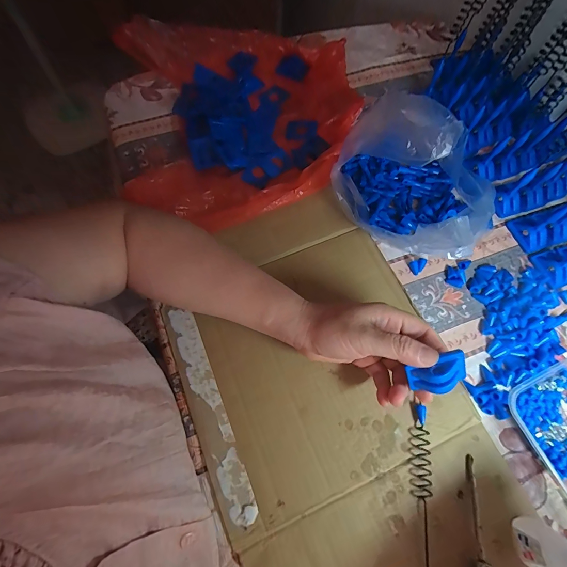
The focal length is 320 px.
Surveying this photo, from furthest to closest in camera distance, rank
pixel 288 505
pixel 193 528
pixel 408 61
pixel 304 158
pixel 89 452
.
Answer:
pixel 408 61 > pixel 304 158 > pixel 288 505 > pixel 193 528 > pixel 89 452

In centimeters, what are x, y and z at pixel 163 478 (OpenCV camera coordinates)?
(-8.9, 14.4, 23.9)

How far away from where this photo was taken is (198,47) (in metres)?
0.49

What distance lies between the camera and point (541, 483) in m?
0.29

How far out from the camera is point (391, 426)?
0.30 meters

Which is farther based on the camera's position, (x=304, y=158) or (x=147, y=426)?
(x=304, y=158)

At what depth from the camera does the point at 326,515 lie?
0.907ft

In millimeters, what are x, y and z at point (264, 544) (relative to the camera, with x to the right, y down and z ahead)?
(-16, 216, 267)

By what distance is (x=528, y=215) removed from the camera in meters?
0.42

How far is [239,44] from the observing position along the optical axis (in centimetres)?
54.8

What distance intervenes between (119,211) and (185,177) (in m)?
0.11

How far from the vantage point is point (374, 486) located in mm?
285

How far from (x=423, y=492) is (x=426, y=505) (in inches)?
0.41

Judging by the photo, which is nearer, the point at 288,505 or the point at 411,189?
the point at 288,505

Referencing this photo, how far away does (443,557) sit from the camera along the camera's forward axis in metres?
0.26

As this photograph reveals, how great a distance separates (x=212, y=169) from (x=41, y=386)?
30.1 cm

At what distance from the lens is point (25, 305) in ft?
0.64

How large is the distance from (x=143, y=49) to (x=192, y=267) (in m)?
0.41

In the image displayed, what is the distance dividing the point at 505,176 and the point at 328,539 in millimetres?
476

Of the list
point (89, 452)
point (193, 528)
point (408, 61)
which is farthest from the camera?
point (408, 61)

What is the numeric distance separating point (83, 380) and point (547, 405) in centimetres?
40.7

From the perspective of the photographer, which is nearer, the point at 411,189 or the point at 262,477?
the point at 262,477

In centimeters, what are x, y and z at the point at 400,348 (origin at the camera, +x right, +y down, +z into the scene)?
(8.9, 5.0, 24.5)
